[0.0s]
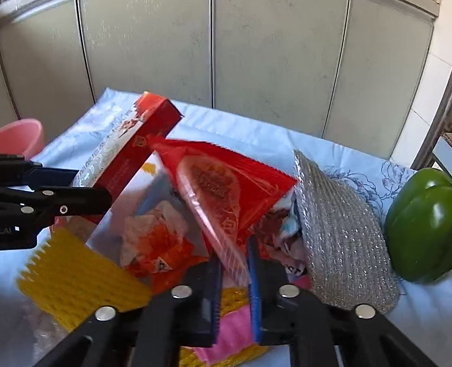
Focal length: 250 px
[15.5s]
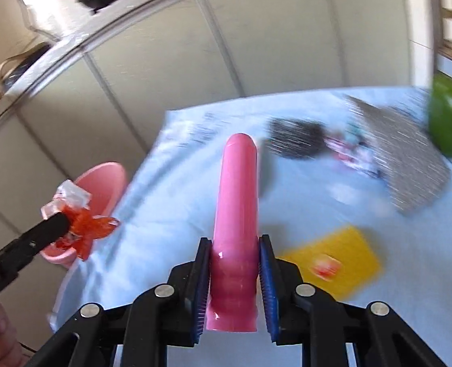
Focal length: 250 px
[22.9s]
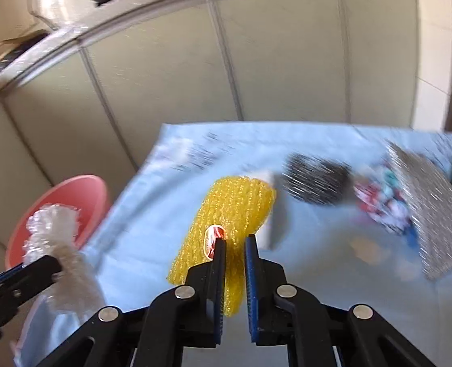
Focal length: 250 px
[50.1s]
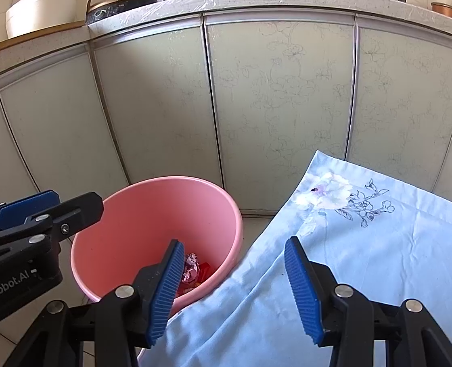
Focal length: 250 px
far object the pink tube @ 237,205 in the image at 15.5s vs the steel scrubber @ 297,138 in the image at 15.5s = steel scrubber
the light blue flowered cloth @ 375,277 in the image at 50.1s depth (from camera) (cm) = 21
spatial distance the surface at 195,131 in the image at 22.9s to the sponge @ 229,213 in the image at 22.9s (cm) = 29
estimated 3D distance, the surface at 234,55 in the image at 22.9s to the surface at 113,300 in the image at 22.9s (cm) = 68
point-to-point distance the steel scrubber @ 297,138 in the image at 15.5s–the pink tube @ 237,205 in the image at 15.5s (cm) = 17
